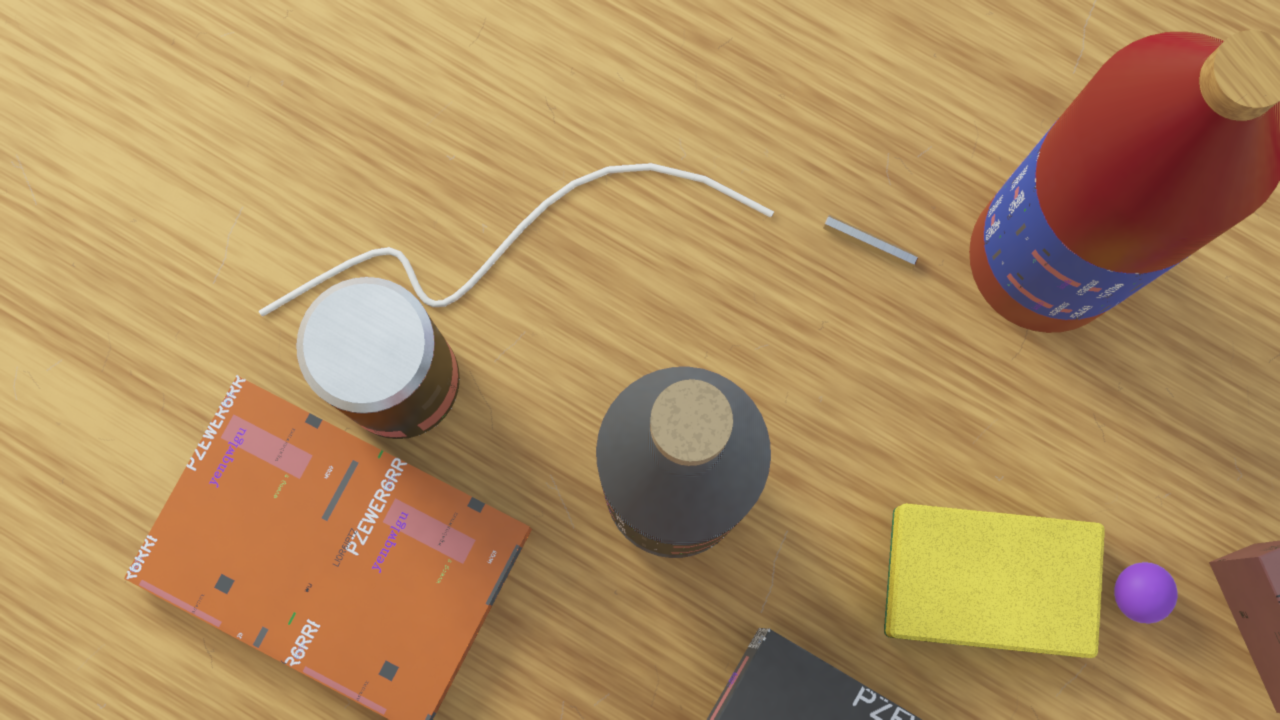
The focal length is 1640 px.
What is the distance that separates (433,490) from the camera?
870mm

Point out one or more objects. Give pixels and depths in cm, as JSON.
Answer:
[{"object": "book", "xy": [329, 554], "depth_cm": 86.5}]

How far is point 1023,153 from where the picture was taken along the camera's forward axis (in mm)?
923

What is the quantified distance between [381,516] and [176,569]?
11.1 cm

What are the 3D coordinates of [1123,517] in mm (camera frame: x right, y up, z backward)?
(263, -86, -890)

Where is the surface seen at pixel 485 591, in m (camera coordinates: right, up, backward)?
(-0.081, -0.122, -0.862)

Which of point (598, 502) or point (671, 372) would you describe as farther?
point (598, 502)

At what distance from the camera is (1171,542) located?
34.95 inches

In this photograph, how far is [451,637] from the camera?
85.8 cm

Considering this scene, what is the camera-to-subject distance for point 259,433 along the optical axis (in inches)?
34.46

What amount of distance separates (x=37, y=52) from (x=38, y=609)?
314 millimetres

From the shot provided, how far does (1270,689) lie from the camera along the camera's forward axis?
0.868 meters

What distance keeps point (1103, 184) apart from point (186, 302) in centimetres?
50.2

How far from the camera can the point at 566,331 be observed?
2.974ft

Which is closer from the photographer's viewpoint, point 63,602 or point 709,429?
point 709,429

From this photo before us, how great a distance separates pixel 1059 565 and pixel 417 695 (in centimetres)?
34.3

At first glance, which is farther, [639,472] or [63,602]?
[63,602]

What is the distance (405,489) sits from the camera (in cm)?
87.0
